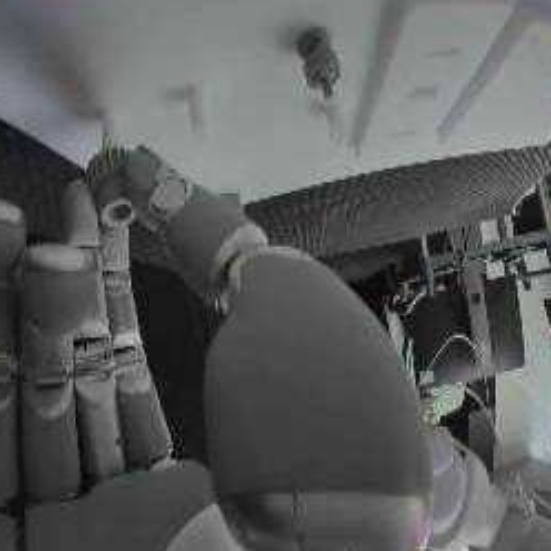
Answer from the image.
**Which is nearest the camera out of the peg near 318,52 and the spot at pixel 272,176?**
the peg near 318,52

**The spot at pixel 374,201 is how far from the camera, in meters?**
around 0.339 m

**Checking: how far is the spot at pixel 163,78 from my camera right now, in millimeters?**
around 106 mm

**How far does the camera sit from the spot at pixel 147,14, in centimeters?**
around 7.7 cm

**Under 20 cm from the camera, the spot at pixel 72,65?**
yes

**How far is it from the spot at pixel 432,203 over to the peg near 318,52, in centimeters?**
around 35.1 cm

